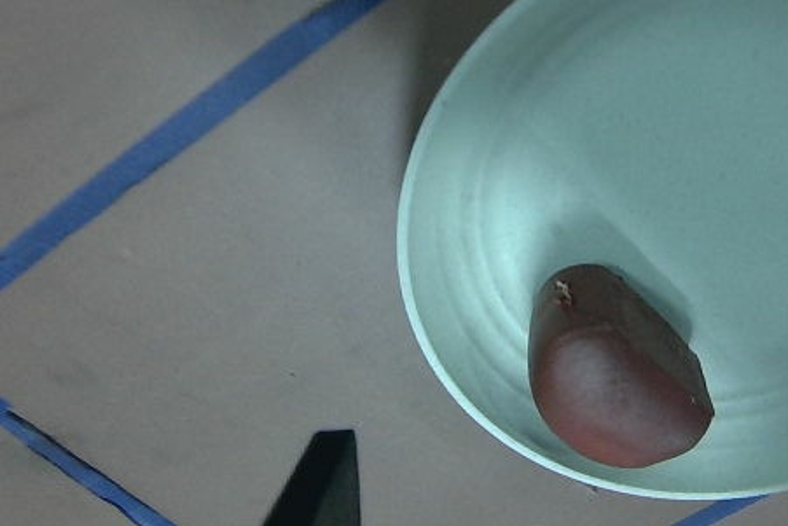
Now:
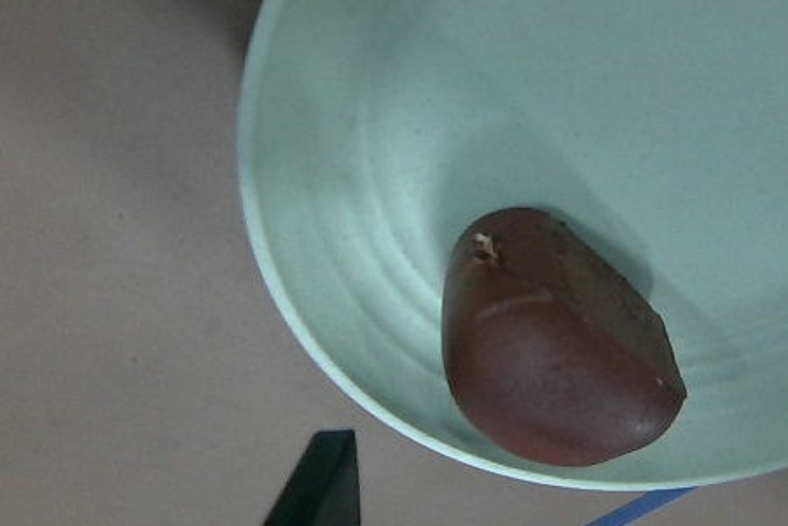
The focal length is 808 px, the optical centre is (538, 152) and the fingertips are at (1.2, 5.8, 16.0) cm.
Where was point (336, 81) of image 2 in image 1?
[462, 169]
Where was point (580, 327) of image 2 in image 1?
[632, 352]
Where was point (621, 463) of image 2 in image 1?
[666, 476]
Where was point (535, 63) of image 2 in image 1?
[602, 158]
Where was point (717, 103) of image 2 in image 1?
[737, 190]
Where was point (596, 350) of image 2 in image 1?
[644, 371]
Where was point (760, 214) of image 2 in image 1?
[775, 276]
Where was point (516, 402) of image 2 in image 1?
[583, 408]
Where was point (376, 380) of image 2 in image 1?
[478, 392]
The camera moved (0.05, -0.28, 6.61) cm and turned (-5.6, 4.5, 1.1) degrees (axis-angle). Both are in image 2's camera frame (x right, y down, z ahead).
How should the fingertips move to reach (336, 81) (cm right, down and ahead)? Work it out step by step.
In image 1: (462, 169)
Lens distortion: small
Corrected for the turn = (462, 169) rotated by (5.6, -4.5, -1.1) degrees = (397, 92)
Parallax in x = 397 − 336 = 61 px
Pixels from centre = 397 − 538 = -141 px
Depth = (focal length × move right − pixels from centre × move ahead) ÷ parallax = (808 × 0.05 − (-141) × 6.61) ÷ 61 = (40.4 − (-932.01)) ÷ 61 = 972.41 ÷ 61 = 15.9 cm
Right of the camera = (x − centre x) × depth ÷ focal length = (336 − 538) × 15.9 ÷ 808 = -4.0 cm
Down from the camera = (y − centre y) × depth ÷ focal length = (81 − 152) × 15.9 ÷ 808 = -1.4 cm
Offset = (right, down, depth) − fingertips = (-4.0, -1.4, 15.9) − (1.2, 5.8, 16.0) = (-5.2, -7.2, -0.1) cm
Between the fingers? no
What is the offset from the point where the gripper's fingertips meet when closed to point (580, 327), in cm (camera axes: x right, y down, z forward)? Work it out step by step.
In image 1: (632, 352)
Lens distortion: small
Corrected for the turn = (632, 352) rotated by (5.6, -4.5, -1.1) degrees = (570, 268)
Parallax in y = 268 − 327 = -59 px
Pixels from centre = 268 − 152 = 116 px
Depth = (focal length × move down − pixels from centre × move ahead) ÷ parallax = (808 × (-0.28) − 116 × 6.61) ÷ (-59) = (-226.24 − 766.76) ÷ (-59) = -993 ÷ (-59) = 16.8 cm
Right of the camera = (x − centre x) × depth ÷ focal length = (580 − 538) × 16.8 ÷ 808 = 0.9 cm
Down from the camera = (y − centre y) × depth ÷ focal length = (327 − 152) × 16.8 ÷ 808 = 3.6 cm
Offset = (right, down, depth) − fingertips = (0.9, 3.6, 16.8) − (1.2, 5.8, 16.0) = (-0.3, -2.2, 0.8) cm
Between the fingers? no
